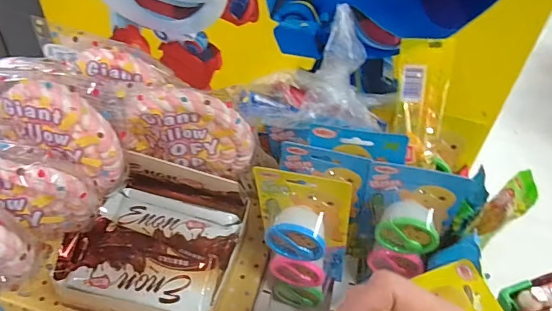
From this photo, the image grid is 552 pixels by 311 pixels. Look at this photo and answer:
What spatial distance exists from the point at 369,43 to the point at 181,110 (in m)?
0.172

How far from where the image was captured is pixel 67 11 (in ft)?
1.407

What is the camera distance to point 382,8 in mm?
356

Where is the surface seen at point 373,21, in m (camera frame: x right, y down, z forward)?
(0.081, -0.112, 0.363)

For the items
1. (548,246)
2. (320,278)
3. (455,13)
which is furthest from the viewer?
(548,246)

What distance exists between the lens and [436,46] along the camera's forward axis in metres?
0.359

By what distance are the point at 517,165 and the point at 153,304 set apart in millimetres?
1862

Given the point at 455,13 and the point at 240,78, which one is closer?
the point at 455,13

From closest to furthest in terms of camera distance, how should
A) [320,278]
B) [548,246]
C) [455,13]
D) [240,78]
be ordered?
[455,13], [320,278], [240,78], [548,246]

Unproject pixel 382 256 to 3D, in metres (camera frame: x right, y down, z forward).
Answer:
(0.099, 0.095, 0.408)

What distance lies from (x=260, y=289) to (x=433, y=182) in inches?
7.92

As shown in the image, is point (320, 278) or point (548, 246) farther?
point (548, 246)

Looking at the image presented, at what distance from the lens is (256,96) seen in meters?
0.416

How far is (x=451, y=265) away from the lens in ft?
1.164

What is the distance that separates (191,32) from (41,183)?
201mm

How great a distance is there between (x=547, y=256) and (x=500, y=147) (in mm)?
468

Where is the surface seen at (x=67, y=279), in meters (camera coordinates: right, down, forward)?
(-0.182, 0.107, 0.358)

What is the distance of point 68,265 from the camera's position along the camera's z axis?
37.0 cm

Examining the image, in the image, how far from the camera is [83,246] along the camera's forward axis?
0.372m

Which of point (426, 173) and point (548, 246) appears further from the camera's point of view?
point (548, 246)

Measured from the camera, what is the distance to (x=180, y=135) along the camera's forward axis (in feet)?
1.227

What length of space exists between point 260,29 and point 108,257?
24.5cm

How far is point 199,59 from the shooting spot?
433 mm
